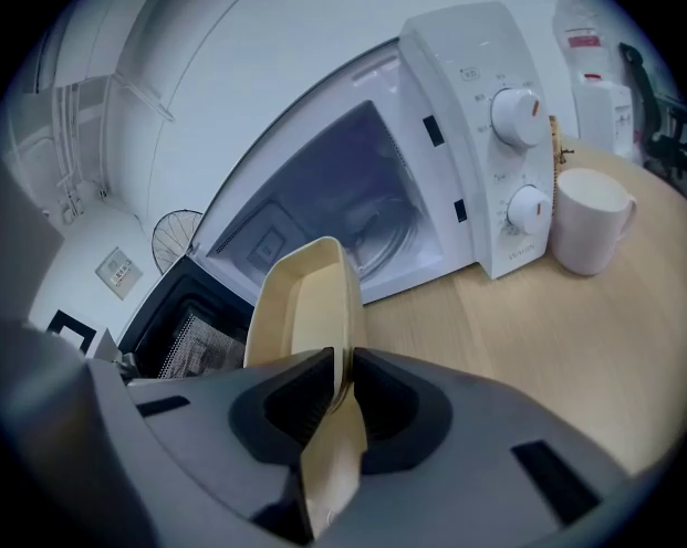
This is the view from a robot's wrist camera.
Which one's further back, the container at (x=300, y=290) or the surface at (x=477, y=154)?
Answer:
container at (x=300, y=290)
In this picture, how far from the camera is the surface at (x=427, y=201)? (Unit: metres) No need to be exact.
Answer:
0.14
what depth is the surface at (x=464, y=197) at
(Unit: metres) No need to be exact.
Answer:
0.13
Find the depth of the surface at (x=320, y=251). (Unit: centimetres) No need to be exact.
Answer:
18
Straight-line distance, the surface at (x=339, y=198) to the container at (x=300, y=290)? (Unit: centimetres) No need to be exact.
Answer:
29
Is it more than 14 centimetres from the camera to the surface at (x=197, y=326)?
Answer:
yes
